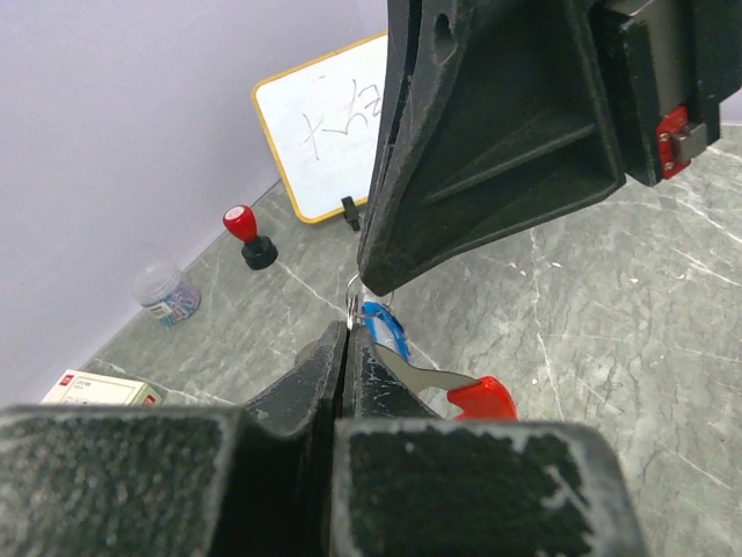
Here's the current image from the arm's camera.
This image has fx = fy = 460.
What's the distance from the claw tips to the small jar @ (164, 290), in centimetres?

The fingertips are 42.7 cm from the small jar @ (164, 290).

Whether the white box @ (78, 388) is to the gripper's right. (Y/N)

N.

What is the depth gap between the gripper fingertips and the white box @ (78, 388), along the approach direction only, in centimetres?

Estimated 12.2 cm.

